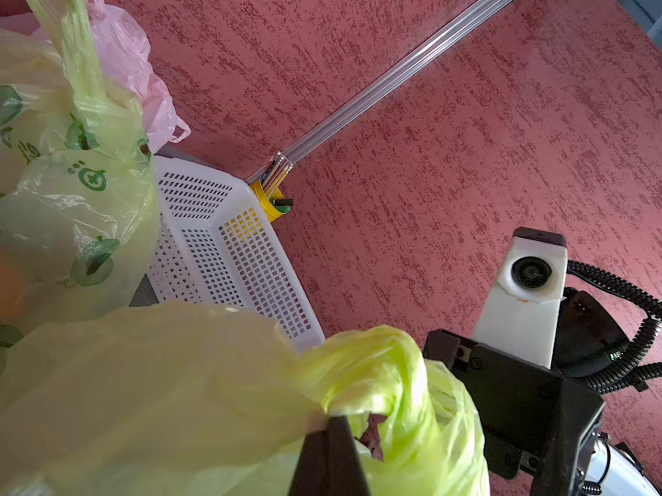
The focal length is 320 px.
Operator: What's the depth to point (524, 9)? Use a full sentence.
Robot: In this image, the depth of point (524, 9) is roughly 757 millimeters.
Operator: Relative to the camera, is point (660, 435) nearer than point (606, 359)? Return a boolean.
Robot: false
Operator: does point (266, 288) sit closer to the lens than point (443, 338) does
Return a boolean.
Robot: false
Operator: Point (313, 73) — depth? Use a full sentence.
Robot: From the viewpoint of this photo, point (313, 73) is 700 millimeters away.
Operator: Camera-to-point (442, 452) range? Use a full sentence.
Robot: Relative to the camera, point (442, 452) sits at a depth of 107 millimeters.
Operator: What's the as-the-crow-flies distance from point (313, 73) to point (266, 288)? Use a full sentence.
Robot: The straight-line distance between point (313, 73) and point (266, 288) is 444 millimeters.
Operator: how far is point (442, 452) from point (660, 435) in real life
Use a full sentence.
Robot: The distance separating point (660, 435) and point (442, 452) is roughly 840 millimeters.
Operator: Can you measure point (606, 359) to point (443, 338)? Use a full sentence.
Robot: The segment joining point (606, 359) and point (443, 338) has a length of 135 millimeters.
